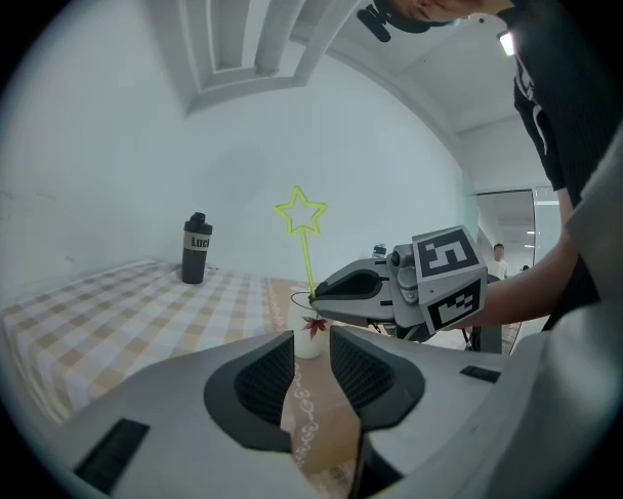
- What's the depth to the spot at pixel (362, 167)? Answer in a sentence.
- Looking through the camera, the spot at pixel (362, 167) is about 82.5 centimetres away.
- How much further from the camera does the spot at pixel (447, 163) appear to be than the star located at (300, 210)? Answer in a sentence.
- Behind the star located at (300, 210), at a greater camera distance, sits the spot at pixel (447, 163), by 52.2 centimetres.
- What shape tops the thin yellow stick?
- Star
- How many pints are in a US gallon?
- Eight pints
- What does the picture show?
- Two grippers are at work by a cloth-covered table, with a yellow star-shaped wand at a white cup and a dark bottle nearby.
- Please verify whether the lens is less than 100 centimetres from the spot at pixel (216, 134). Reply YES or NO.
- YES
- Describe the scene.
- A gripper's dark jaws point toward a table with a checked cloth, where a dark bottle and a white cup with a red leaf design stand. A second gripper with black and white markers is beside a yellow star-topped stick at the cup. A person in dark clothing is on the right, and the walls are white.
